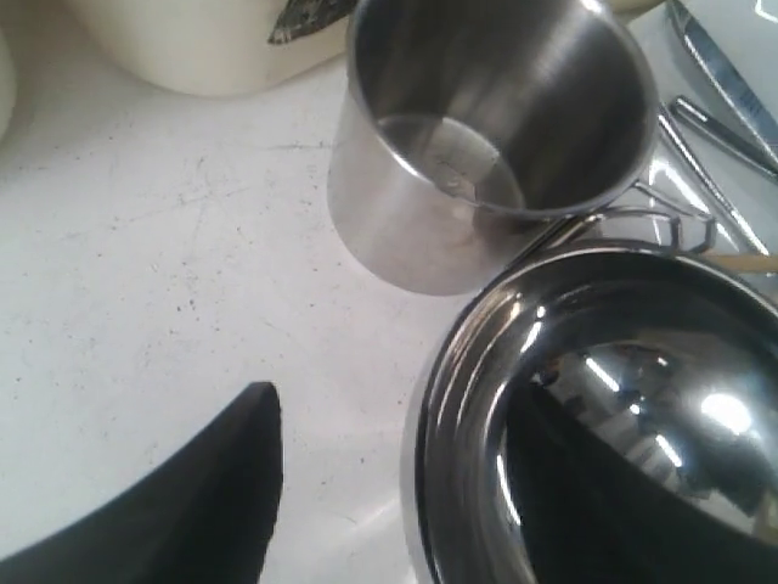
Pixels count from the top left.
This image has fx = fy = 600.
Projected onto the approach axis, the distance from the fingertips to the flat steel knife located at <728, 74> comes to 0.168 m.
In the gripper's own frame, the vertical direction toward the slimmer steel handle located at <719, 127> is up.
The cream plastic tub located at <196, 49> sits 0.184 m from the camera.
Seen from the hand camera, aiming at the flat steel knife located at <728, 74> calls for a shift up.
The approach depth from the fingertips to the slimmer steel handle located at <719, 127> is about 0.154 m.
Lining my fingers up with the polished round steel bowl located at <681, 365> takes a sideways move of 0.076 m to the right.
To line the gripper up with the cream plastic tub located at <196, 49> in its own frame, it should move 0.060 m to the left and 0.069 m up.
